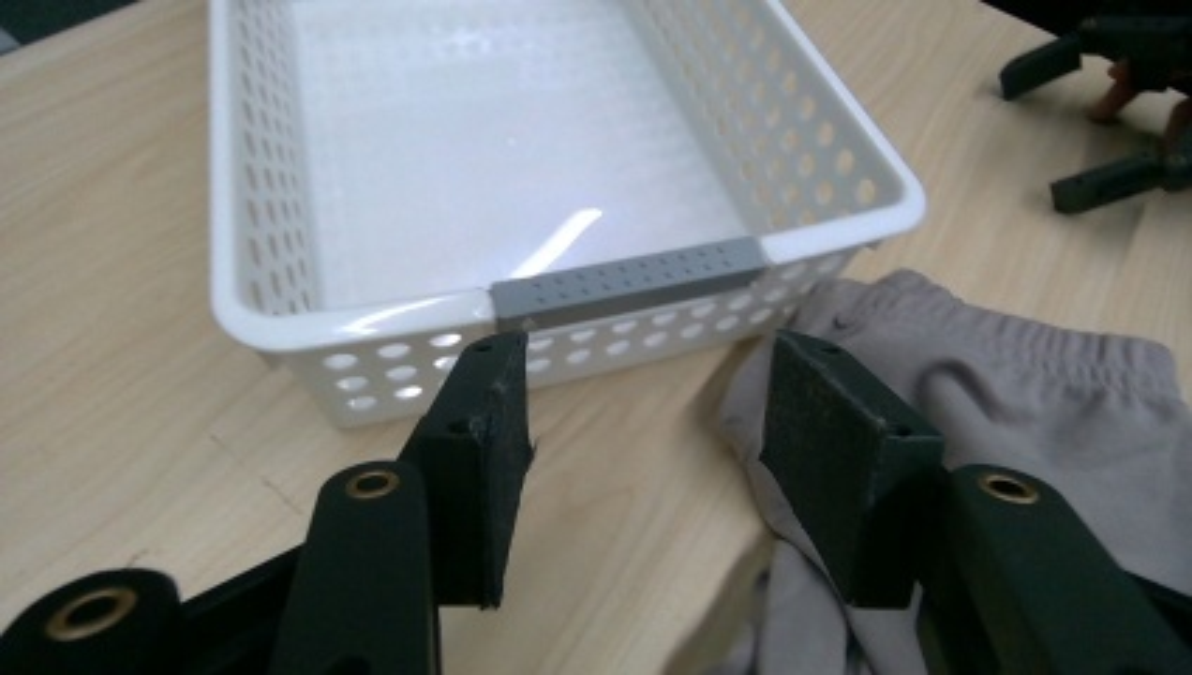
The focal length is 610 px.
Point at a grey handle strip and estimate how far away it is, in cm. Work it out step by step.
Position in the image: (605, 288)
Edge pixels: (496, 310), (765, 260)
Apparent size = sqrt((765 - 496)^2 + (310 - 260)^2) = 274 px
True size: about 7.7 cm
Distance from the camera = focal length * true size / apparent size = 610 * 7.7 / 274 = 17.1 cm
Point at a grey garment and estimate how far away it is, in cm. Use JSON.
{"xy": [1050, 400], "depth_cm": 18.0}
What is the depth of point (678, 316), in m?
0.217
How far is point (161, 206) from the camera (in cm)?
26.2
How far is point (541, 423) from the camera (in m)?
0.230
